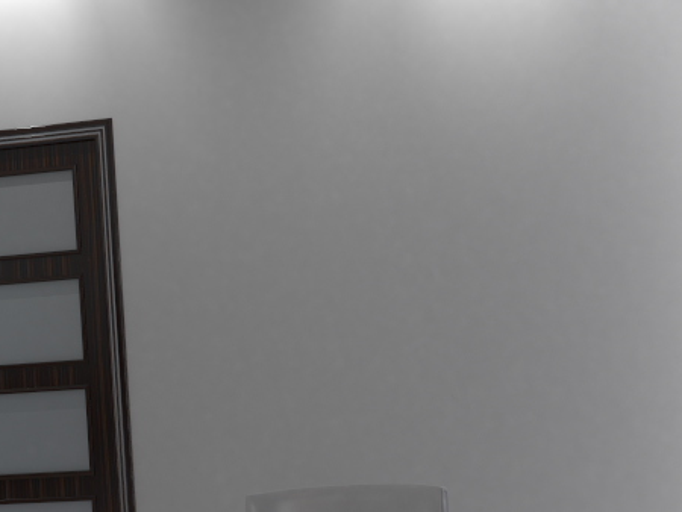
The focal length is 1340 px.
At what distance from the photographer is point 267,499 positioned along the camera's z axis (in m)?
3.36

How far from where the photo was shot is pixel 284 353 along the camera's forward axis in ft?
17.5

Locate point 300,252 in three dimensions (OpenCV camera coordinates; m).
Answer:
(-0.15, -0.02, 5.31)

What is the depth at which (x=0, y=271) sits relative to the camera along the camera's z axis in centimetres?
573

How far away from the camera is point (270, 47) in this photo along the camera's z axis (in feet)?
17.6

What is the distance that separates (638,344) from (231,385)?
162 centimetres

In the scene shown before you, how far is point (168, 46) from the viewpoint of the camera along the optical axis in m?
5.49

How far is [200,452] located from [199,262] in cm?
75

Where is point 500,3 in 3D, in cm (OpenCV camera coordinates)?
(61, -96, 507)

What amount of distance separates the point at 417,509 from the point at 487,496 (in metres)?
1.90

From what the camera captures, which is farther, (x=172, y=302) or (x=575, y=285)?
(x=172, y=302)

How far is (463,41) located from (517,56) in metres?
0.22

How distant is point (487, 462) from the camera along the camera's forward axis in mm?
5083

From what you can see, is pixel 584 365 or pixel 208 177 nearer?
pixel 584 365

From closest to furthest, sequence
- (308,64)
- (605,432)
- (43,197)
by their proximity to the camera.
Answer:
(605,432) < (308,64) < (43,197)

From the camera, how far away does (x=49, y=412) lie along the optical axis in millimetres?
5681

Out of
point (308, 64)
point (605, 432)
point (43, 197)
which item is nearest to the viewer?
point (605, 432)

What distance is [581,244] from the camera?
4978mm

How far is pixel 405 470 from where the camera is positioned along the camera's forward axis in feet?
17.0

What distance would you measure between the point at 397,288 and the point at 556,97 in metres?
0.95

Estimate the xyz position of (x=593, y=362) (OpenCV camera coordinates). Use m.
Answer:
(0.94, 0.40, 4.96)

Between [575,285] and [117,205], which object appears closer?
[575,285]

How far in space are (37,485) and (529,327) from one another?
215cm
